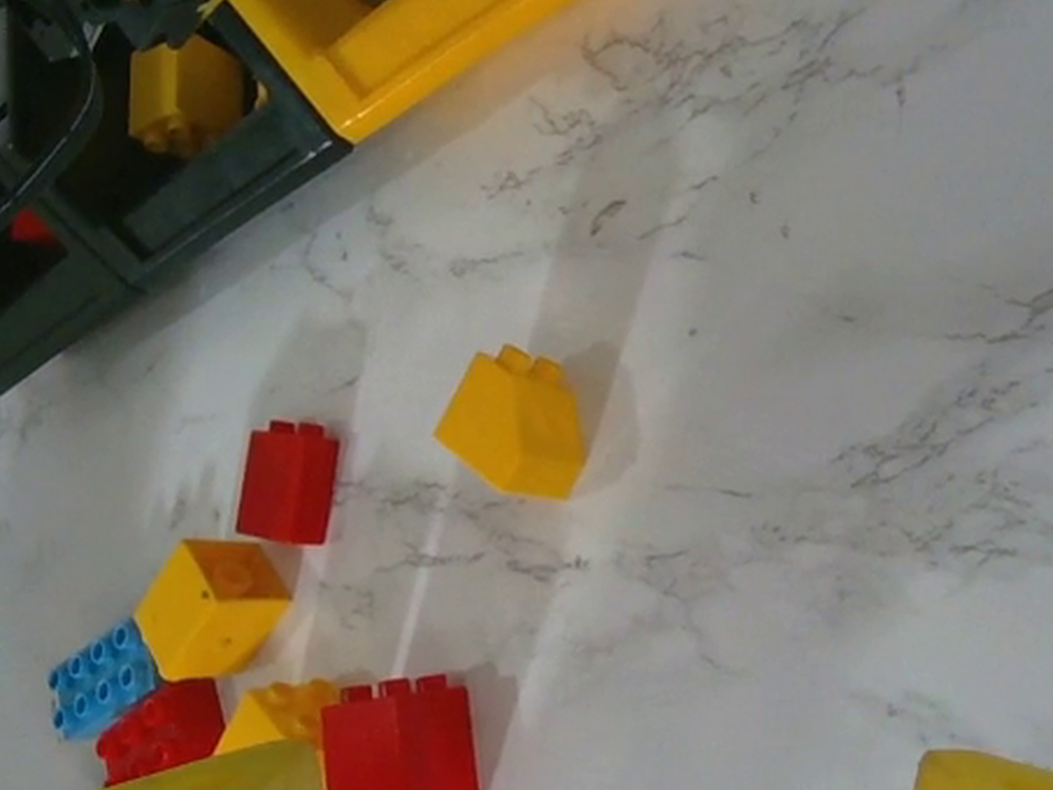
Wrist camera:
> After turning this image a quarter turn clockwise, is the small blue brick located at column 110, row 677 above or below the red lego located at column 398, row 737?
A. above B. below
A
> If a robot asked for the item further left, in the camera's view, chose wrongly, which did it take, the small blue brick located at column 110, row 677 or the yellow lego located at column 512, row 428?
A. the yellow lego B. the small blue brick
A
